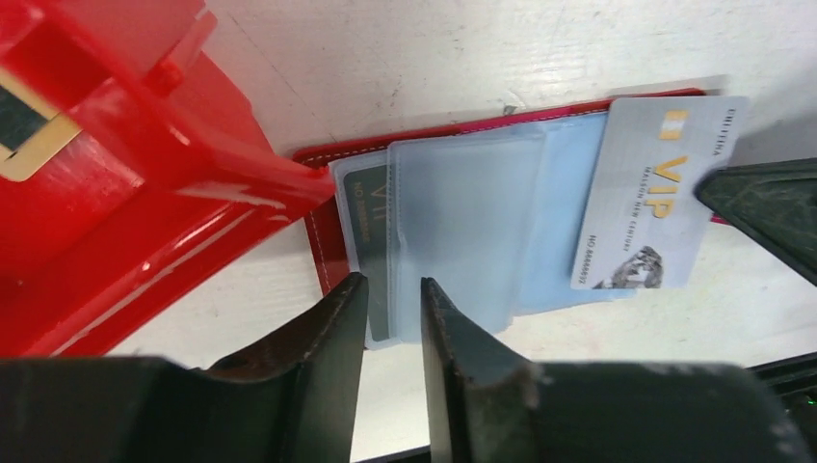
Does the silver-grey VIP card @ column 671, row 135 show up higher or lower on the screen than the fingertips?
higher
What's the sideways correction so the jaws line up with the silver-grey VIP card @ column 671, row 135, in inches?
4.3 right
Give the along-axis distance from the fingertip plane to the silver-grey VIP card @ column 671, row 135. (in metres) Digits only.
0.053
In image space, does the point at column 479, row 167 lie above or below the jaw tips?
above
